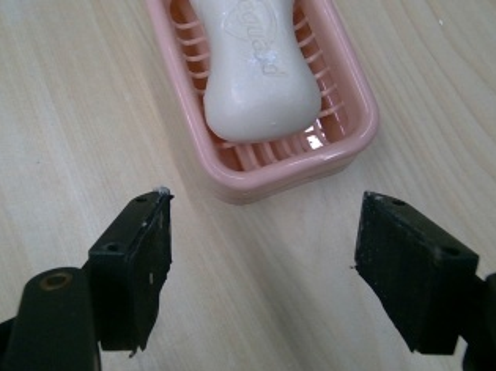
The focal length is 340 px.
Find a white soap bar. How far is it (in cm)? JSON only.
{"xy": [262, 101], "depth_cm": 13.9}
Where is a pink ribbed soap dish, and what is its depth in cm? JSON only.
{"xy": [255, 168], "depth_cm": 16.1}
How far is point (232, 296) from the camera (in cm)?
17.0
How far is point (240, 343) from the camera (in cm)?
16.6
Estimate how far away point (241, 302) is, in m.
0.169
